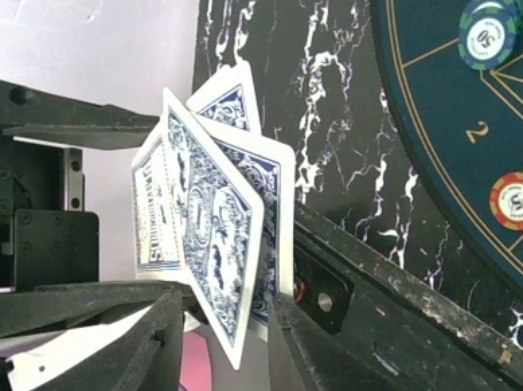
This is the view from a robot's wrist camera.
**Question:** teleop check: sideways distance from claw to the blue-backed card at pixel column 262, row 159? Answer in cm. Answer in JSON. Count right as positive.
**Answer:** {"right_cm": 1.0}

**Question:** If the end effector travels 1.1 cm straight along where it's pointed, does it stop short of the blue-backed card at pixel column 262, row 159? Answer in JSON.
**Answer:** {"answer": true}

